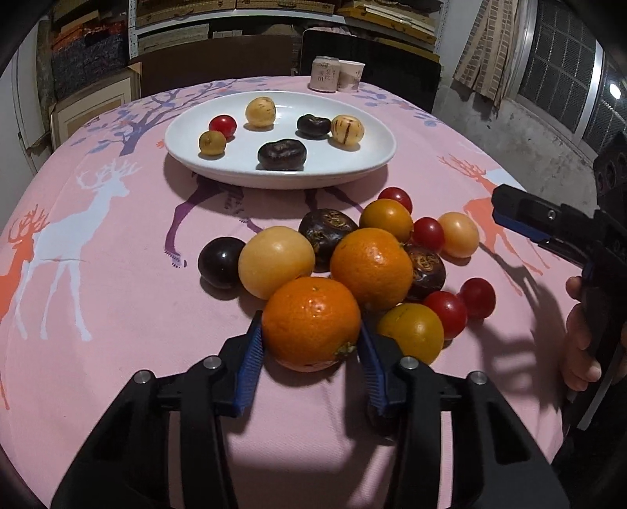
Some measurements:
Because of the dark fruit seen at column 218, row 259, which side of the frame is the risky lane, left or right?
left
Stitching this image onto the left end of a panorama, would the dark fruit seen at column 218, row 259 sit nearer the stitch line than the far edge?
no
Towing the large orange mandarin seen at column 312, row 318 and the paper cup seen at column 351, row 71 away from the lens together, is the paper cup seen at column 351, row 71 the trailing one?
no
